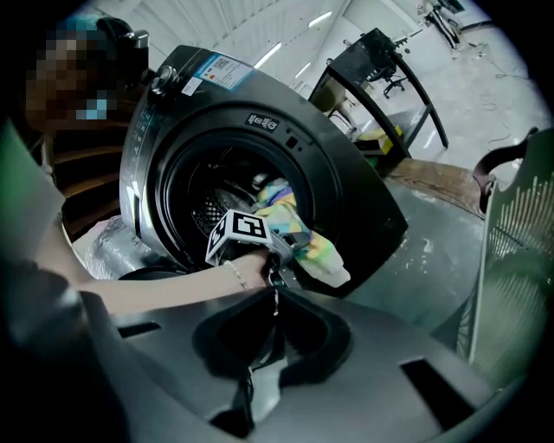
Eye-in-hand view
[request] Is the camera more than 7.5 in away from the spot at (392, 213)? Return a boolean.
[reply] true
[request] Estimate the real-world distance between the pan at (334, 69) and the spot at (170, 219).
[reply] I don't see a pan.
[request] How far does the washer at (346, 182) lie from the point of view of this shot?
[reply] Looks like 9.7 in.
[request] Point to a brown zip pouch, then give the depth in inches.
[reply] There isn't a brown zip pouch in this view.
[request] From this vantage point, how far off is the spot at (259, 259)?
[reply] Roughly 7.5 in.
